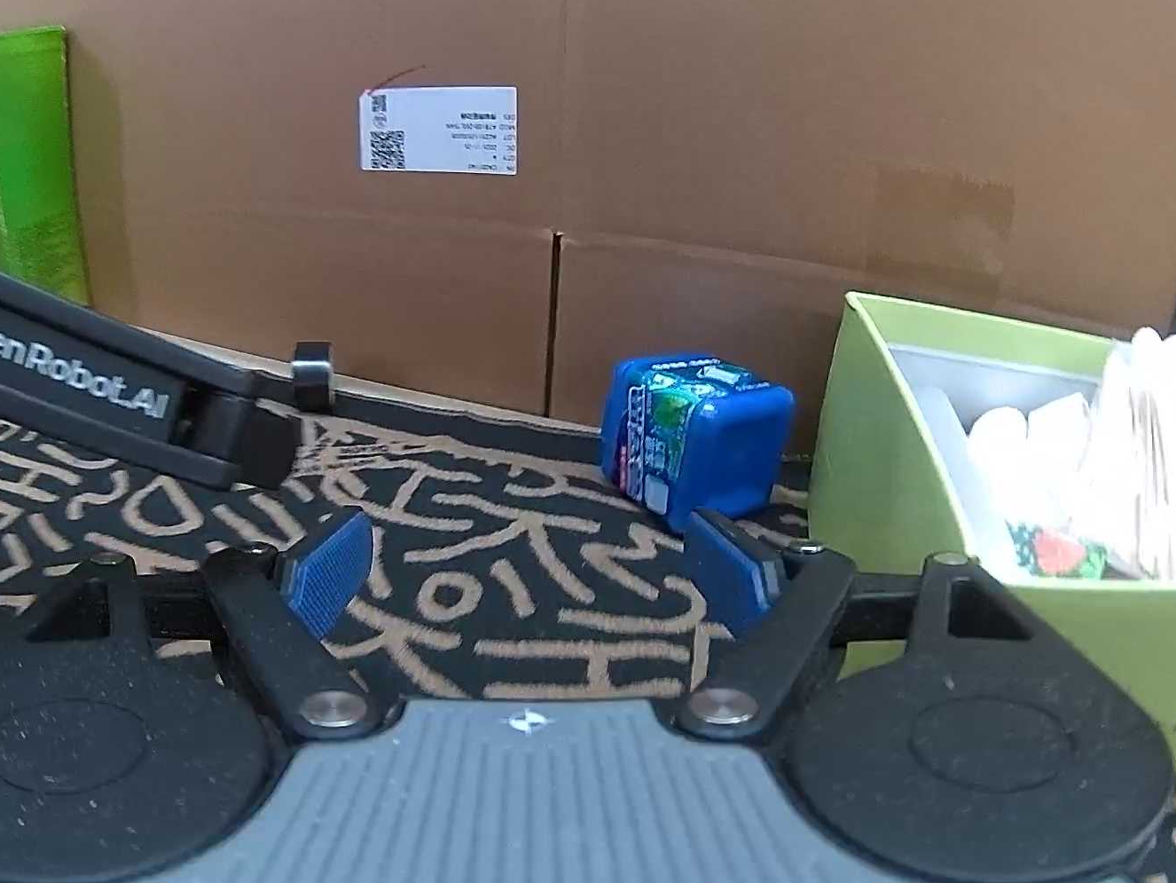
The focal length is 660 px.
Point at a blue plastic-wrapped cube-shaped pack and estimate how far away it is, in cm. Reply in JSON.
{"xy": [694, 434], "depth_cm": 23.0}
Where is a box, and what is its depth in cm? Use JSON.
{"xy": [887, 501], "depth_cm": 15.5}
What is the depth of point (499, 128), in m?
0.285
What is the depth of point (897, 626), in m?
0.078
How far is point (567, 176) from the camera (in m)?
0.285
